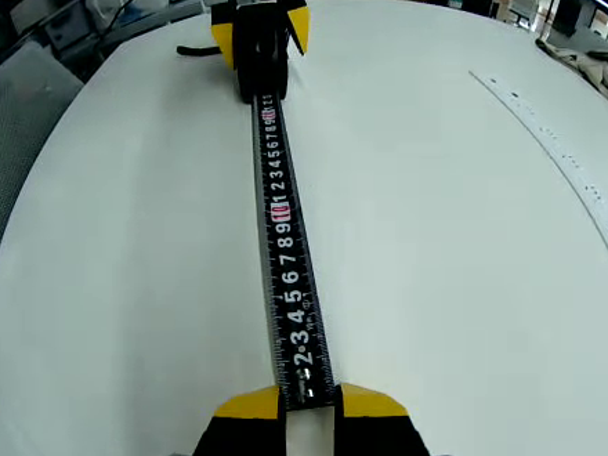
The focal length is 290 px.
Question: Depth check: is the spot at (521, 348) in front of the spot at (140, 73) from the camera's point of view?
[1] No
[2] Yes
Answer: [2] Yes

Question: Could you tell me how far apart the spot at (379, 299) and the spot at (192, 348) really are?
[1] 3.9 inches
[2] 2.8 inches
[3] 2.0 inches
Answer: [1] 3.9 inches

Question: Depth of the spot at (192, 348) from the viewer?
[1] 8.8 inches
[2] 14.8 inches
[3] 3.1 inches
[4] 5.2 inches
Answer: [4] 5.2 inches

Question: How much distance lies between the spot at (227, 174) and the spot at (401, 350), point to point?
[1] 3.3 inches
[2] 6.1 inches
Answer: [2] 6.1 inches

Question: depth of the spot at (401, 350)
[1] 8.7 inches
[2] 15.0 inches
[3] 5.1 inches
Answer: [3] 5.1 inches

